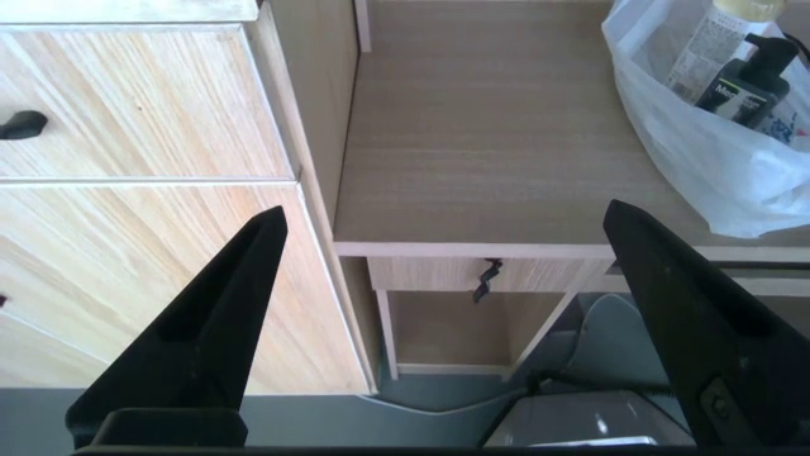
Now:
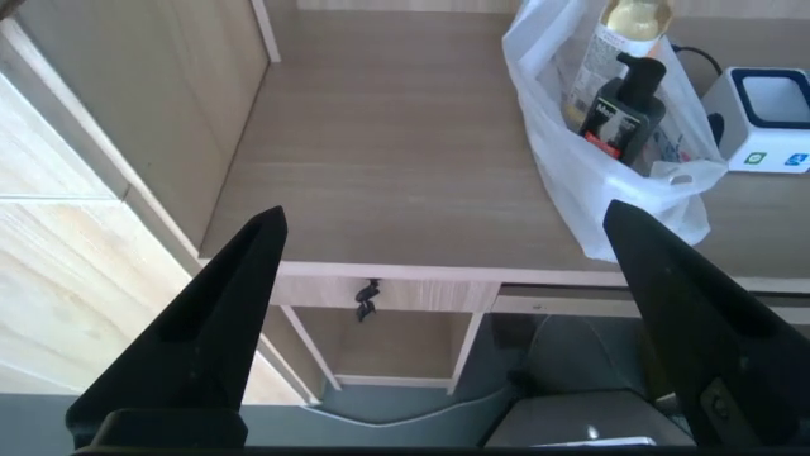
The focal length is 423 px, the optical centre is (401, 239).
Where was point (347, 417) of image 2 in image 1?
[406, 406]
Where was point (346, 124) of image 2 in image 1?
[448, 111]
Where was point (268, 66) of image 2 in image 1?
[359, 56]
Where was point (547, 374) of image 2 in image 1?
[599, 359]
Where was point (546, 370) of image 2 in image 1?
[597, 356]
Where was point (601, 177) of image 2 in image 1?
[748, 153]
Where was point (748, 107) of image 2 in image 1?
out of view
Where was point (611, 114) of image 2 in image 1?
[733, 94]
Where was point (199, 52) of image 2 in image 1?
[332, 39]
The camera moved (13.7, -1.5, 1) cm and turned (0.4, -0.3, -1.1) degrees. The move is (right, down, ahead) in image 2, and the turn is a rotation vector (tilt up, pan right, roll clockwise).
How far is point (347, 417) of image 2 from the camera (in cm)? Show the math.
In image 1: (406, 406)
Lens distortion: small
Corrected for the turn = (406, 406) rotated by (-0.4, 0.3, 1.1) degrees = (405, 410)
Disparity in x = 405 - 347 = 58 px
Pixels from centre = 405 - 401 = 4 px
Depth = (focal length * move right - pixels from centre * move ahead) / disparity = (423 * 13.7 - 4 * 1) / 58 = (5795.1 - 4) / 58 = 5791.1 / 58 = 99.8 cm
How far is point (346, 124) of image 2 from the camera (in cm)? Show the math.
In image 1: (448, 111)
Lens distortion: small
Corrected for the turn = (448, 111) rotated by (-0.4, 0.3, 1.1) degrees = (453, 115)
Disparity in x = 453 - 346 = 107 px
Pixels from centre = 453 - 401 = 52 px
Depth = (focal length * move right - pixels from centre * move ahead) / disparity = (423 * 13.7 - 52 * 1) / 107 = (5795.1 - 52) / 107 = 5743.1 / 107 = 53.7 cm
